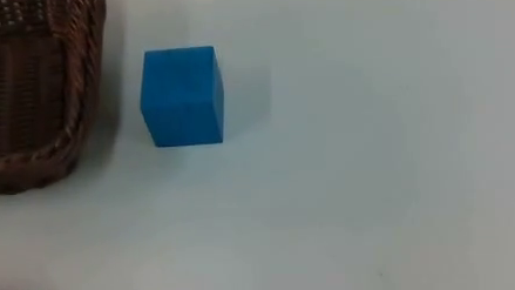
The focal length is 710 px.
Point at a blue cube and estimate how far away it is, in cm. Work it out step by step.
Position in the image: (182, 85)
Endpoints: (182, 48), (182, 145)
Apparent size = 145 - 48 = 97 px
Physical size ≈ 6.7 cm
Depth = focal length × physical size / apparent size = 710 × 6.7 / 97 = 49.0 cm
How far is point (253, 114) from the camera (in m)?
0.53
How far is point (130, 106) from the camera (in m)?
0.54
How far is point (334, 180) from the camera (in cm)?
48.9
